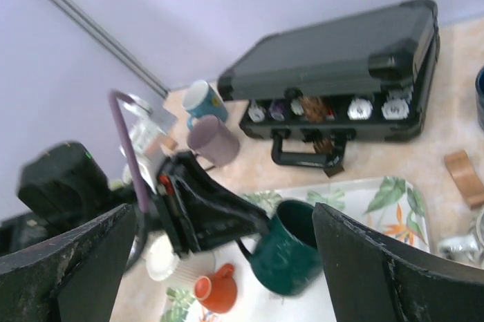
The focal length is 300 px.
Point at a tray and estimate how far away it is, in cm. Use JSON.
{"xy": [381, 201], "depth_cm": 44.8}
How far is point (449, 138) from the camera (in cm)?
43.9
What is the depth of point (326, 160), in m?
0.49
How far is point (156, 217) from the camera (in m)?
0.31
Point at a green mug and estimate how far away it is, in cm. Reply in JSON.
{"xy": [285, 258], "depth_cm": 31.7}
